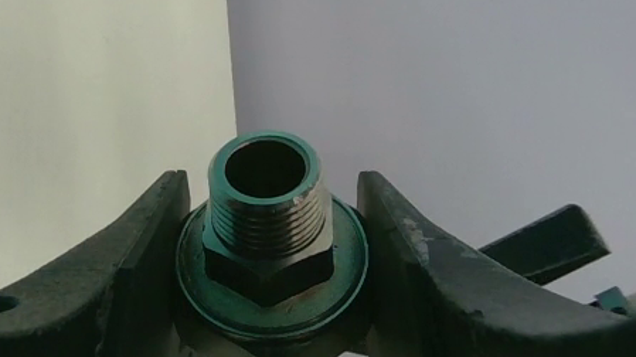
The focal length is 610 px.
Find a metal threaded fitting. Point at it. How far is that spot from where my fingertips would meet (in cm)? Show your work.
Where the fingertips would meet: at (275, 185), depth ~ 14.9 cm
Metal threaded fitting: at (267, 233), depth ~ 10.5 cm
Ahead = object depth - fingertip depth = 10.5 - 14.9 = -4.4 cm
Right of the fingertips ~ -0.1 cm
Down from the fingertips ~ 0.3 cm
Distance = sqrt(ahead**2 + right**2 + down**2) = sqrt((-4.4)**2 + (-0.1)**2 + 0.3**2) = 4.4 cm
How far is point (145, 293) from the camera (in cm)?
9.7
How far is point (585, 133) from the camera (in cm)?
71.0
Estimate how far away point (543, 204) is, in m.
0.737
